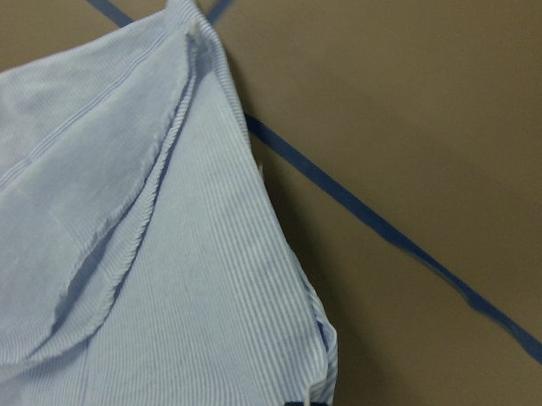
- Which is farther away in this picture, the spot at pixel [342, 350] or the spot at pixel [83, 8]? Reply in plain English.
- The spot at pixel [83, 8] is further away.
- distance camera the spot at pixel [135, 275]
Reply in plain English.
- About 26.5 cm.
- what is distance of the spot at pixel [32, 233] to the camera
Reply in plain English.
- Roughly 28.8 cm from the viewpoint.
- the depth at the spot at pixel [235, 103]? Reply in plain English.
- About 26.3 cm.
